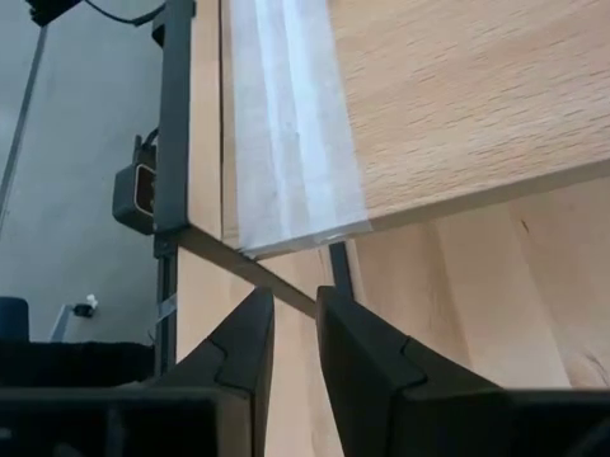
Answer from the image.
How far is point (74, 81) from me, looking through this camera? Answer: The camera is 228.2 centimeters from point (74, 81).
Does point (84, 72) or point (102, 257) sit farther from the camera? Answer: My answer is point (84, 72).
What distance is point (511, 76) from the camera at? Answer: The camera is 12.4 centimeters from point (511, 76).
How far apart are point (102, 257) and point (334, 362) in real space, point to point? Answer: Around 176.4 centimeters, point to point.
